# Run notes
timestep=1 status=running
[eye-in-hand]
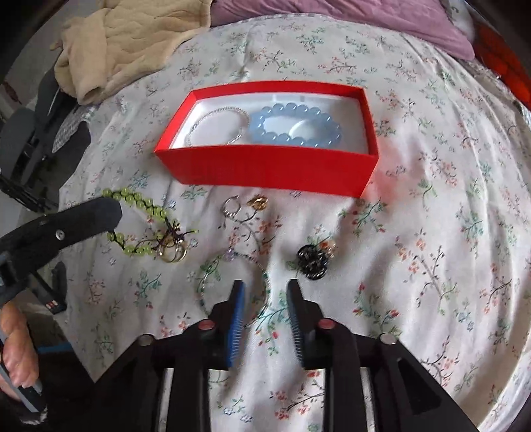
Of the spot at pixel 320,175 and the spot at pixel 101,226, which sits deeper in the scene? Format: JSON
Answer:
{"estimate": "spot at pixel 320,175"}
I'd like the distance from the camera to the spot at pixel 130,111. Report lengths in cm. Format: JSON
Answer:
{"estimate_cm": 32.5}
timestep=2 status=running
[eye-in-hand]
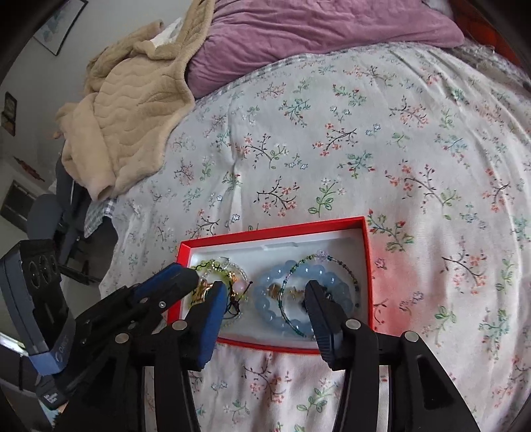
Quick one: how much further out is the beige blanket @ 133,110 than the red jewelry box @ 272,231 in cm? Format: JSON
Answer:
{"estimate_cm": 25.9}
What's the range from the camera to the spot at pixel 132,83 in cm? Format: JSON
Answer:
{"estimate_cm": 45.8}
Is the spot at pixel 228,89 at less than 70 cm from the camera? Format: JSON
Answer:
{"estimate": true}
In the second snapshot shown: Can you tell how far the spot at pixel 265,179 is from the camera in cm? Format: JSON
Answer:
{"estimate_cm": 25.6}
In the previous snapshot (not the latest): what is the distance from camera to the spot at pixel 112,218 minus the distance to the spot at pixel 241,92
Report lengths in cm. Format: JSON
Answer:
{"estimate_cm": -8.3}
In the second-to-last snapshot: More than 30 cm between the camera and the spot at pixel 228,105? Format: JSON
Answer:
{"estimate": false}
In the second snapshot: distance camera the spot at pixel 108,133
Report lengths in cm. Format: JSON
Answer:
{"estimate_cm": 49.2}
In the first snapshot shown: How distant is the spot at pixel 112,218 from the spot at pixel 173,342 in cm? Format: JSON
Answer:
{"estimate_cm": 7.3}
